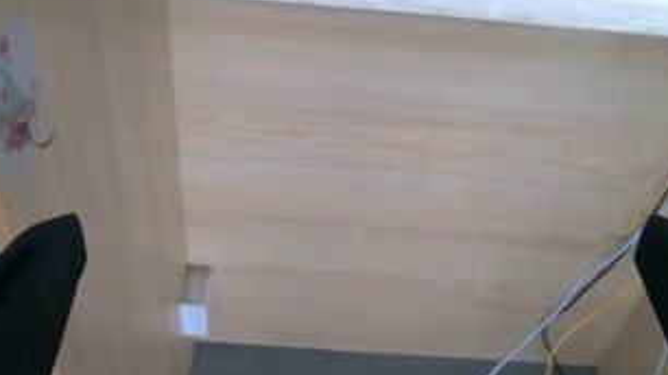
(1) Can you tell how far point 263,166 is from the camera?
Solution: 106.9 centimeters
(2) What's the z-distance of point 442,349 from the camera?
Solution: 136.6 centimeters
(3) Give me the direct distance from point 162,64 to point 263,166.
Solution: 23.3 centimeters
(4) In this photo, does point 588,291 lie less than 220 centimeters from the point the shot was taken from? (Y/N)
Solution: Y
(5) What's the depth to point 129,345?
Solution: 79.4 centimeters
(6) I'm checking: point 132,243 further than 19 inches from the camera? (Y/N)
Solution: Y
